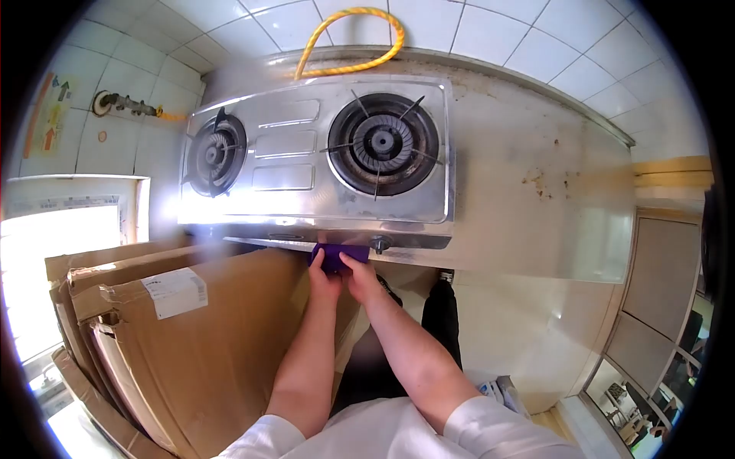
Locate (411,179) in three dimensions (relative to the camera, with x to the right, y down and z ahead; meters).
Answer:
(0.095, -0.122, 0.435)

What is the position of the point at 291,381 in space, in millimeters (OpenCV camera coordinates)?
(-113, 224, 321)

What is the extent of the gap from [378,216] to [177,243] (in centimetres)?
59.2

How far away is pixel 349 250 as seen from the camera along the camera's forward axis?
21.83 inches

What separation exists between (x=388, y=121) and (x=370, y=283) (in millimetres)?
339

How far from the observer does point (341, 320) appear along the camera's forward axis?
116.5 cm

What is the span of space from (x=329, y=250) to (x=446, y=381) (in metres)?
0.383

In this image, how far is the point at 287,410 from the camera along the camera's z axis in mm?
267

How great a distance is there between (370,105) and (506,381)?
2.078m

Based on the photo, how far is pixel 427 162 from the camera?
0.425 meters

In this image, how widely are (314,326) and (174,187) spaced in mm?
574

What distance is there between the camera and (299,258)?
59.7 cm

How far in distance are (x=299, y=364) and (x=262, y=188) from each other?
0.370 metres

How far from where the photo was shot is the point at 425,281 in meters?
1.289

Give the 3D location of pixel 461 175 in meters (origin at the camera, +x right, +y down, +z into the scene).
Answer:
(0.331, -0.223, 0.710)

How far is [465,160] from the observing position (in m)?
0.683

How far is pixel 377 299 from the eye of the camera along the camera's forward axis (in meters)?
0.465

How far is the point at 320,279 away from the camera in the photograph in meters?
0.520
